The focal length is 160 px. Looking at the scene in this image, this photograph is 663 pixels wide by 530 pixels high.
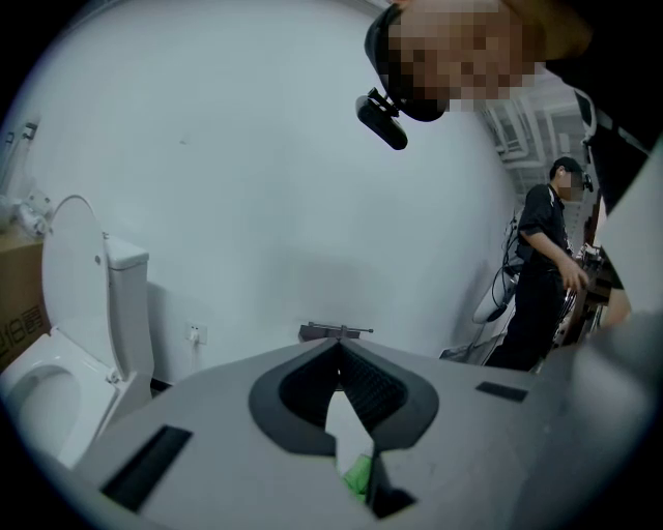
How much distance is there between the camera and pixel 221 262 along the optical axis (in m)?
0.44

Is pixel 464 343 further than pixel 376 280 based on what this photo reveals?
Yes

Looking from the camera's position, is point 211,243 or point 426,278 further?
point 426,278

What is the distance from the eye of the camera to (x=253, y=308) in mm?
507

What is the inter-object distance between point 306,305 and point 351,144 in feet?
2.15

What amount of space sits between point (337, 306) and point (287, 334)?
0.748 feet

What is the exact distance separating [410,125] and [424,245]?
2.108 ft

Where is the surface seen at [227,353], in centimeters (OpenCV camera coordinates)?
(-41.4, 35.0, 49.0)

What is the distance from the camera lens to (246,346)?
1.687ft

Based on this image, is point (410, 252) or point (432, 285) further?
point (432, 285)

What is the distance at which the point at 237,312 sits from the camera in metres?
0.49

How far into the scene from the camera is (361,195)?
22.70 inches

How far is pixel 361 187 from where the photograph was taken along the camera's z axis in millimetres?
571

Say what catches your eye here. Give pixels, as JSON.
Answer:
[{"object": "person", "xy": [544, 270]}]

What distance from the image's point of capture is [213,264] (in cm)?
43.6

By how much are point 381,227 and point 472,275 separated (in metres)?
1.07

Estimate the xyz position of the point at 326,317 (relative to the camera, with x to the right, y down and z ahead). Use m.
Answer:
(-0.028, 0.218, 0.617)

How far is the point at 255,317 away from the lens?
1.685 feet
